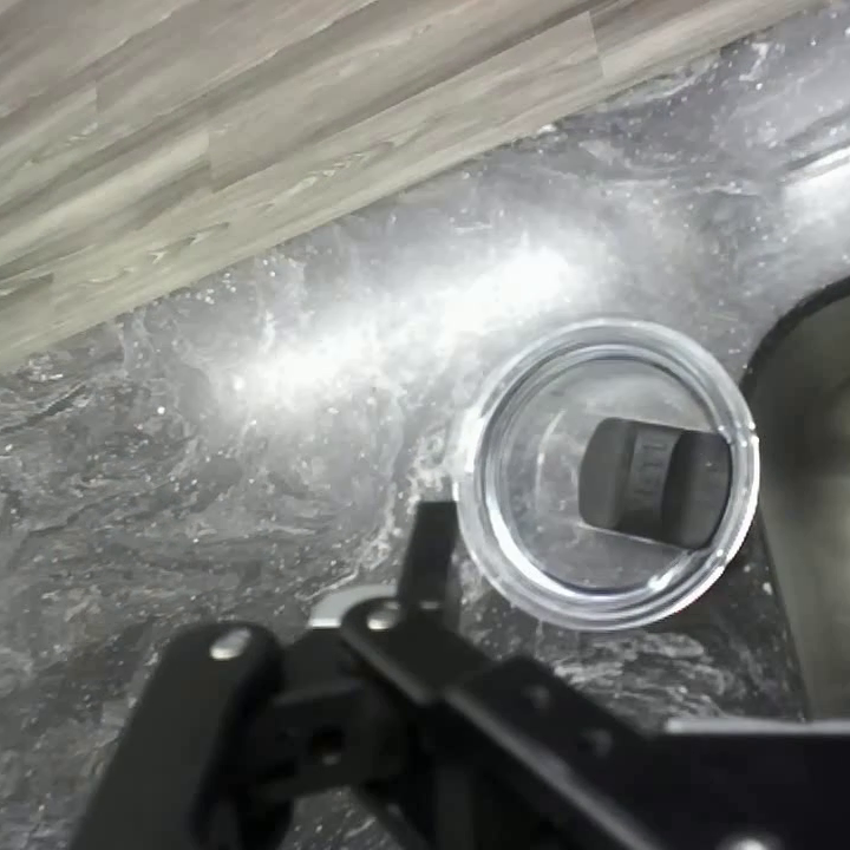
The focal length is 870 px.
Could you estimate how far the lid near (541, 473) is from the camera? 26.5 cm
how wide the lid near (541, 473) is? 9.2 cm
